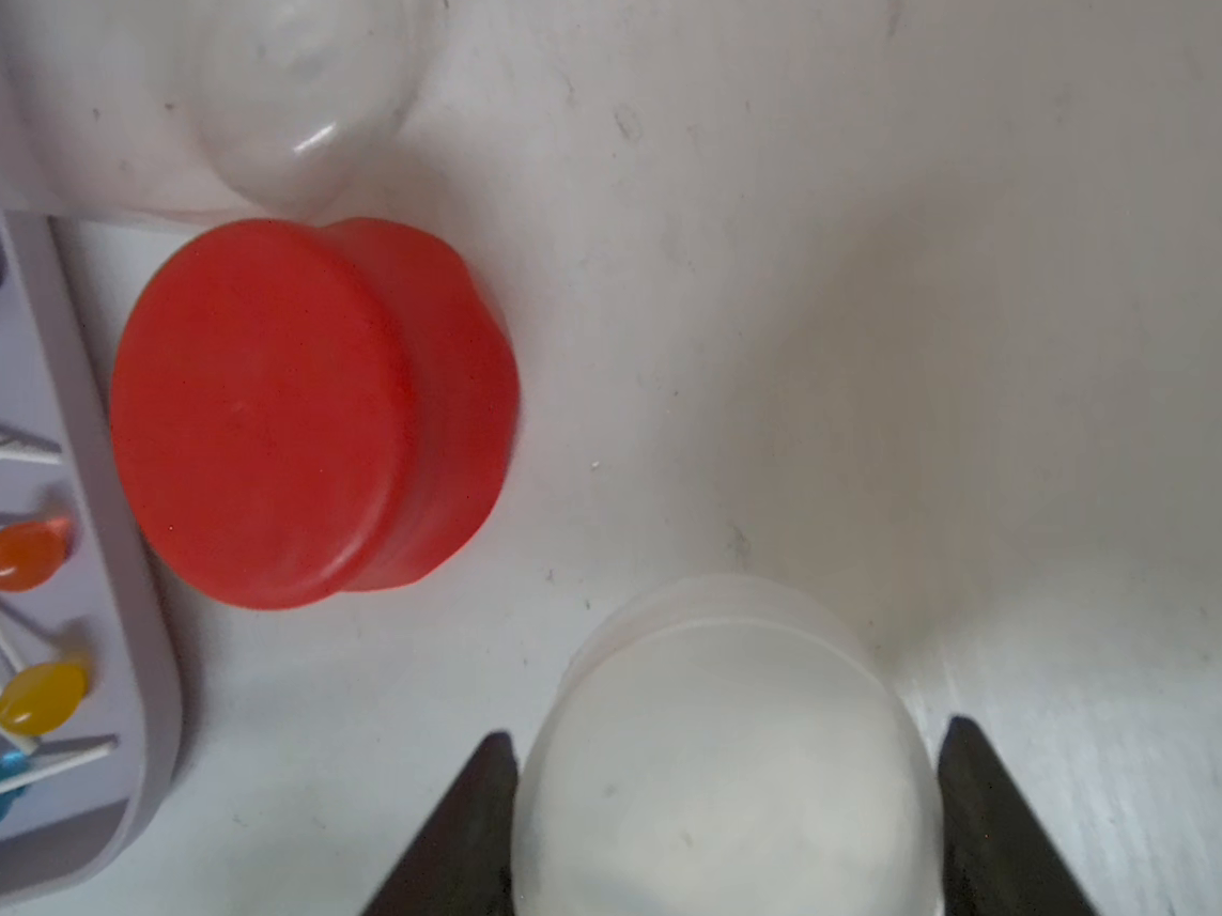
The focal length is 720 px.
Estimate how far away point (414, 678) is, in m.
0.15
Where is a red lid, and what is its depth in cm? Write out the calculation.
Pixel: (312, 394)
Edges: (111, 414), (514, 414)
Size in pixels = 514 - 111 = 403 px
True size ≈ 7.3 cm
Distance from the camera = focal length · true size / size in pixels = 720 · 7.3 / 403 = 13.0 cm
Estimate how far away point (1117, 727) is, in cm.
12.3
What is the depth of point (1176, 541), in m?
0.12
